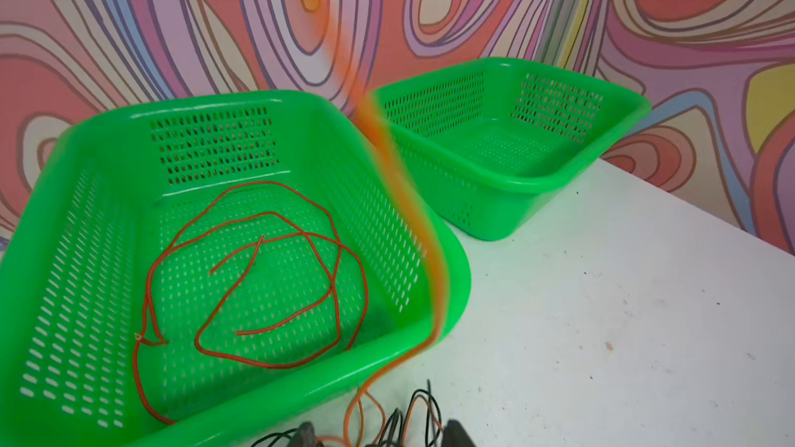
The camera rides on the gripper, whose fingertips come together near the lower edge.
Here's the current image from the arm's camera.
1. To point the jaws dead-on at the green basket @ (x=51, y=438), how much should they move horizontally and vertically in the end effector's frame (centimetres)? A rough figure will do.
Shift 15 cm to the left and 5 cm down.
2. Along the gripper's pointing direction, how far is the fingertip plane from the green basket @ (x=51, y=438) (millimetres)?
Approx. 39 mm.
